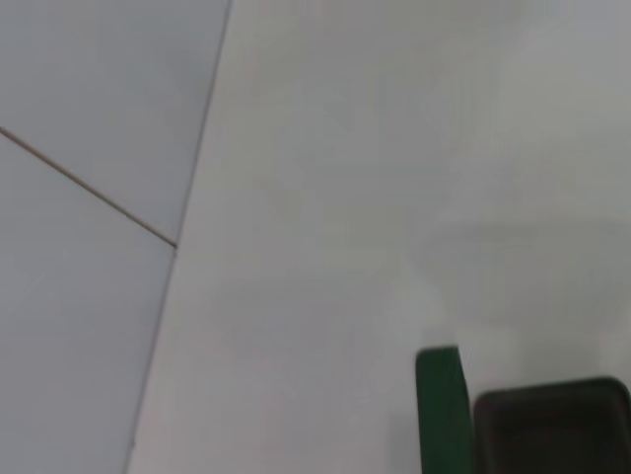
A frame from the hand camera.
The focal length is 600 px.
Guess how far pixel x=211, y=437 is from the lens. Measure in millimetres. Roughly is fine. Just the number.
399

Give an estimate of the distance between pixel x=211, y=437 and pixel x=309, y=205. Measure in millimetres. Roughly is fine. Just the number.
171

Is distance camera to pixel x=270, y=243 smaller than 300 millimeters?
no

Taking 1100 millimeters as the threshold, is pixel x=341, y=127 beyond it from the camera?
no

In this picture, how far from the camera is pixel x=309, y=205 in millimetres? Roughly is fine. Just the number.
432

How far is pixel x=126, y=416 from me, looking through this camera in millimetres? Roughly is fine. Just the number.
408

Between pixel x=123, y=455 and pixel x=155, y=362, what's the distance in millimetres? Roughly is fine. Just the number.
66

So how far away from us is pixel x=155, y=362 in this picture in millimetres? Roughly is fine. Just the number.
440

